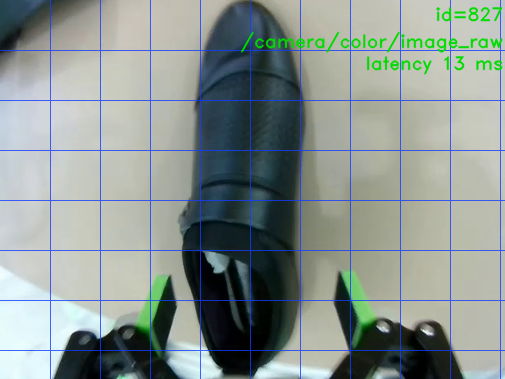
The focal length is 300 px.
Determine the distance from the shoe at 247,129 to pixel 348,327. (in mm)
130 millimetres

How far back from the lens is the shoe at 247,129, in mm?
188 millimetres

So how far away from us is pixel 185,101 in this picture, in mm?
263 millimetres

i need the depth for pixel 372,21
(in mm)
197 millimetres

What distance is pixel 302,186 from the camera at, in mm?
246 millimetres

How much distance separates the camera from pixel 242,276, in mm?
194 millimetres

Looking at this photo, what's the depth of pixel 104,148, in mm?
306 millimetres

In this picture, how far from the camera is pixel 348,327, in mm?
108 millimetres

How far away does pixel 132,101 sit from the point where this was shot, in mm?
282 millimetres

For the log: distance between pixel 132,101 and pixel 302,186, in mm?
190 millimetres

